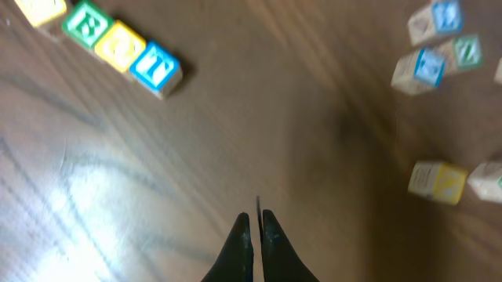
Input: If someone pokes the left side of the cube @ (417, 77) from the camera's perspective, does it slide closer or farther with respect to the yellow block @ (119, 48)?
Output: Farther.
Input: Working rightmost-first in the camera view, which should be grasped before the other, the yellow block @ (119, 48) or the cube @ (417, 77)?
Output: The cube.
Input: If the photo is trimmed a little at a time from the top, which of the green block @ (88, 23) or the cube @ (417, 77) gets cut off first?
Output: The green block.
